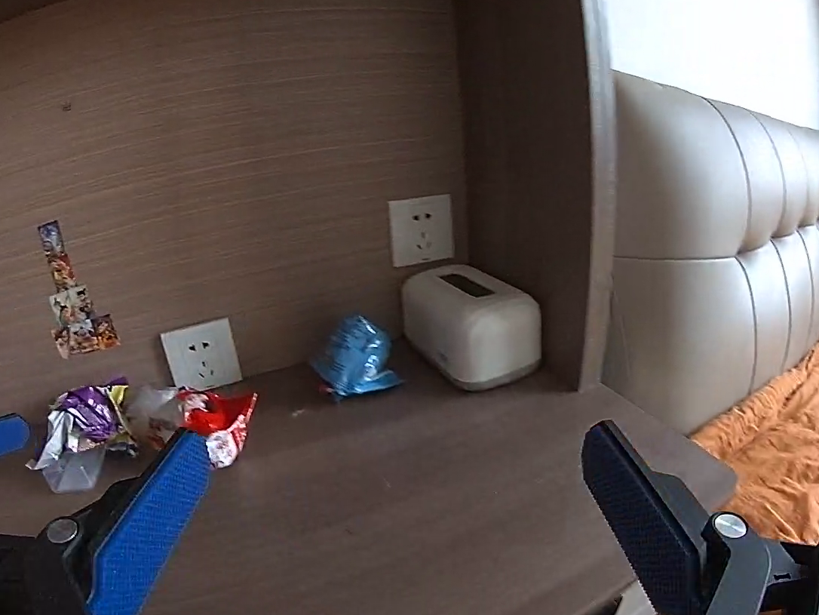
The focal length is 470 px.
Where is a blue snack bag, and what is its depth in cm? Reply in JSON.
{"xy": [352, 361], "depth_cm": 48.0}
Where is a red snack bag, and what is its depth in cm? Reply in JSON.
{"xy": [214, 416], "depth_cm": 38.7}
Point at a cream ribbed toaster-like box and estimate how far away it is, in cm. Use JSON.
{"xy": [470, 324], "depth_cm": 46.7}
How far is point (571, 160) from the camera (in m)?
0.41
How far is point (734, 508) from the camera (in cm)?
53.4
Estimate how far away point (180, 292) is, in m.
0.50
